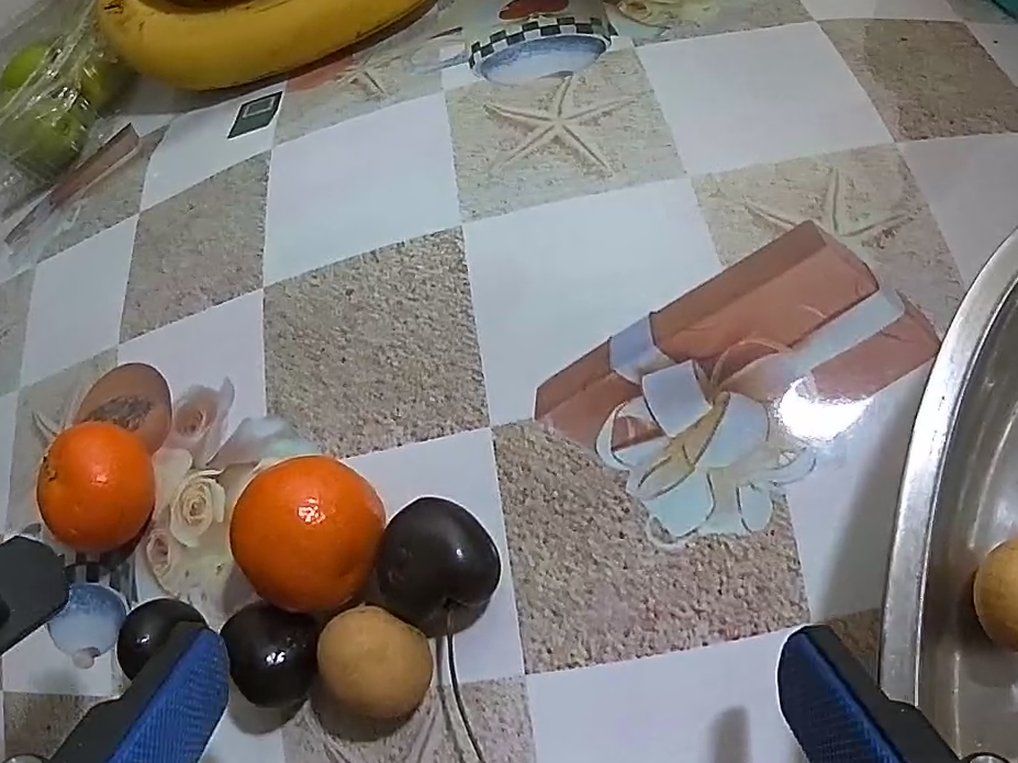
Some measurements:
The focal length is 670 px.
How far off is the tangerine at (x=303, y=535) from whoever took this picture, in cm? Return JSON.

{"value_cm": 14.0}

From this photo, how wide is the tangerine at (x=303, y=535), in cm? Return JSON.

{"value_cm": 3.4}

